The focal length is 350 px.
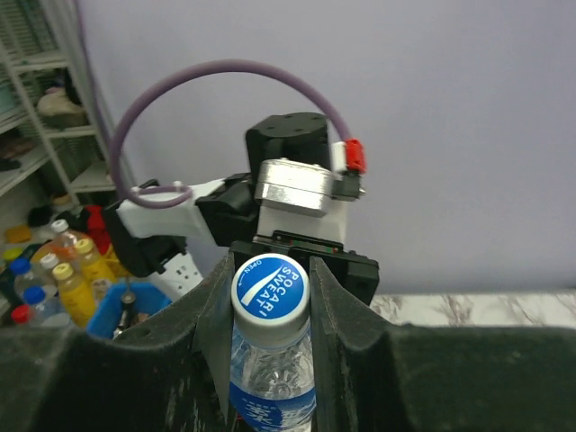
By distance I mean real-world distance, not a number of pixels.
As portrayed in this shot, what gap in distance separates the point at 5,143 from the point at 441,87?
258.3 cm

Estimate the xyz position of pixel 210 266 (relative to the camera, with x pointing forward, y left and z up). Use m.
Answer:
(0.874, 0.200, -0.119)

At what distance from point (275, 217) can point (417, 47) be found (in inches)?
19.09

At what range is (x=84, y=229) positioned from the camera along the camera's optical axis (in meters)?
2.090

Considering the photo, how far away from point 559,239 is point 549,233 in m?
0.032

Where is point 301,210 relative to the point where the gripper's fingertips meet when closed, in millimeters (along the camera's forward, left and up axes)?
(51, -12, 24)

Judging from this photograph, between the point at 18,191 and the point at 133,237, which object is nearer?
the point at 133,237

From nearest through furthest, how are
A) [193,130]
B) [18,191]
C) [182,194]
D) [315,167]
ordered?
[315,167] → [182,194] → [193,130] → [18,191]

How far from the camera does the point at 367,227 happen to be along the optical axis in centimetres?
77.3

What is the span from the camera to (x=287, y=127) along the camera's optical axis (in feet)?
0.923

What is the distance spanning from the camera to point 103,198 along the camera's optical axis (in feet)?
7.951

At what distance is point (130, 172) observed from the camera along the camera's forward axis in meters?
0.732

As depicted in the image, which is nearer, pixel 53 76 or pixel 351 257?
pixel 351 257

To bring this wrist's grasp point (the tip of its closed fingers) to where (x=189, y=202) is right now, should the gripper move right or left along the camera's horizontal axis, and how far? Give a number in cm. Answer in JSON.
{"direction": "left", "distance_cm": 10.7}

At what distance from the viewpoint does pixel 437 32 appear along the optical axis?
55.7cm

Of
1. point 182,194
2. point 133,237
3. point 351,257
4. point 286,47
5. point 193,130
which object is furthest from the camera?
point 193,130

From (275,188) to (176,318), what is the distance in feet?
0.391

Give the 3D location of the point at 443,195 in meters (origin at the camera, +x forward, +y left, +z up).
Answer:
(0.720, -0.312, 0.047)

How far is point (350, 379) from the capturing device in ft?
0.151

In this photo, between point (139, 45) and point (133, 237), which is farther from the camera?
point (139, 45)

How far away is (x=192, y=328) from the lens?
3.06 inches

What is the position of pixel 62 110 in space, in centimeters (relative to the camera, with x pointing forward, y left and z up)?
(200.5, 131.3, 62.3)

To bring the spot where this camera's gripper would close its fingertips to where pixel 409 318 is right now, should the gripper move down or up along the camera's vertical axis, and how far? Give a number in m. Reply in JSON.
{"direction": "down", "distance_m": 0.202}

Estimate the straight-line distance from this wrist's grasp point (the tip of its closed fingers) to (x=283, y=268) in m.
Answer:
0.020

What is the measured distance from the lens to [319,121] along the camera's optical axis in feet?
0.920

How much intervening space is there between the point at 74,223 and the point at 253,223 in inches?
86.26

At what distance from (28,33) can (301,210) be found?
269.3 centimetres
